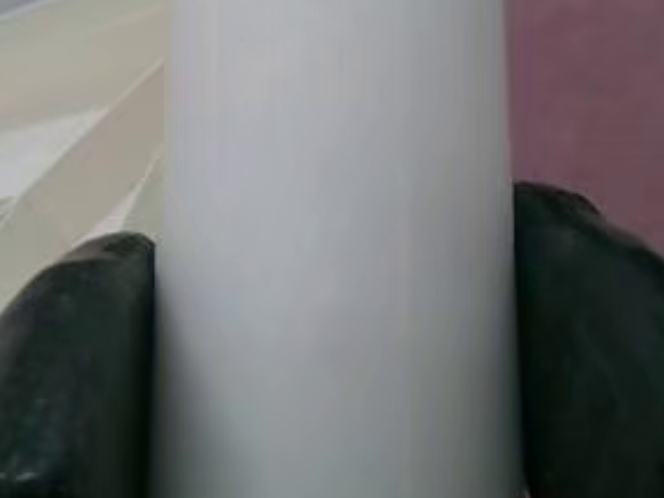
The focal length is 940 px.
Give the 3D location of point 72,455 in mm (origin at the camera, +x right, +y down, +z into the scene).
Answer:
(-18, 14, 62)

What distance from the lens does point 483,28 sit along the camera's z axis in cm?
9.0

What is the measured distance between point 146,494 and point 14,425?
0.022m

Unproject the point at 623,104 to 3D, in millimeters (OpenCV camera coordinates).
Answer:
(82, -41, 270)

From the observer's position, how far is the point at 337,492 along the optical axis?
3.02 inches

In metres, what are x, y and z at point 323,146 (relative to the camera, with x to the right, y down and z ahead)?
(-0.001, -0.009, 0.082)

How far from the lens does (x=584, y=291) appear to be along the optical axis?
0.257 feet

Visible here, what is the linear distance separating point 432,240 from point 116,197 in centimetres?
27.5

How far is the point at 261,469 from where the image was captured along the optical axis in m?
0.077

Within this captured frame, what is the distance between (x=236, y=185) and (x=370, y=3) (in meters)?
0.021

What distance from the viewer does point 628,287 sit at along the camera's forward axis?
76mm

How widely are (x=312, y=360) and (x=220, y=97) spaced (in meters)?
0.026

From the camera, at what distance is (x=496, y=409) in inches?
3.29

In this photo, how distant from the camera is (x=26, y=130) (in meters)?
0.435

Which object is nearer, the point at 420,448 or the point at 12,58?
the point at 420,448

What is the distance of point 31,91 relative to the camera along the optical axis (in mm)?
428

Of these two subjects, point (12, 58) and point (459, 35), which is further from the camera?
point (12, 58)

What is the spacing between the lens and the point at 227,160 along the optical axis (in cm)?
8.4

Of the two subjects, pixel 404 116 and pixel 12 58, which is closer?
pixel 404 116

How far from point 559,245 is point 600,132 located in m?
0.194

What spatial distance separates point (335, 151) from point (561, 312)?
23mm
